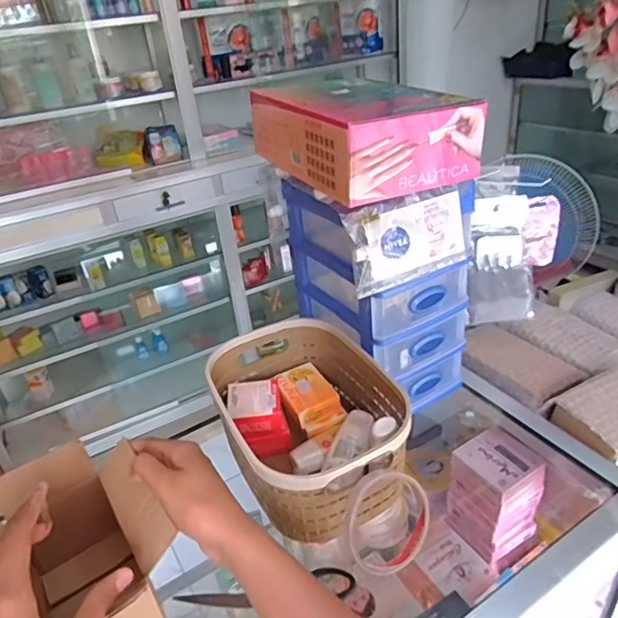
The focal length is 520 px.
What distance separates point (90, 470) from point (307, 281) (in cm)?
31.4

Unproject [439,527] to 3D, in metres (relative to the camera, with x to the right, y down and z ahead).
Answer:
(0.173, 0.290, 0.695)

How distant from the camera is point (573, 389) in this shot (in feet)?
1.940

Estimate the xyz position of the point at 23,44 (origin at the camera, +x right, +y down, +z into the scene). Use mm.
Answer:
(-821, -763, 1507)

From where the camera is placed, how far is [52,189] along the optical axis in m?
1.639

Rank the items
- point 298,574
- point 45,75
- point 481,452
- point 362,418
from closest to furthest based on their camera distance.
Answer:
point 298,574 < point 362,418 < point 481,452 < point 45,75

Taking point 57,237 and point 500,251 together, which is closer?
point 500,251

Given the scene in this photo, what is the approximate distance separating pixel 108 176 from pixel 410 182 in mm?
1485

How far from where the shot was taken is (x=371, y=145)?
416mm

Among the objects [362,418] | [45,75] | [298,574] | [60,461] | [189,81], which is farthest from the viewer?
[189,81]

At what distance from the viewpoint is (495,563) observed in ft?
2.080

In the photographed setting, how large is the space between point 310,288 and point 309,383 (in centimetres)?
11.6

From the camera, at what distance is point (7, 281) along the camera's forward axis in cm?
160.9

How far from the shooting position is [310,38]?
6.887 feet

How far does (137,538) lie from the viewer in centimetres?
40.1

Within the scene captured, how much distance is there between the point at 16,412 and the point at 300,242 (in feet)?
6.269

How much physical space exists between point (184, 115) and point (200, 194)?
27.9 cm

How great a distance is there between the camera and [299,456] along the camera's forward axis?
1.809 ft

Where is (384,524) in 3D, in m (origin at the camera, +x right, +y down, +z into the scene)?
(0.101, 0.289, 0.703)

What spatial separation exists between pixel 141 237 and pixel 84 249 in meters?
0.210

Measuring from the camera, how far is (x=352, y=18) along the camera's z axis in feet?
6.888

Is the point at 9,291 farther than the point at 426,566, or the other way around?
the point at 9,291
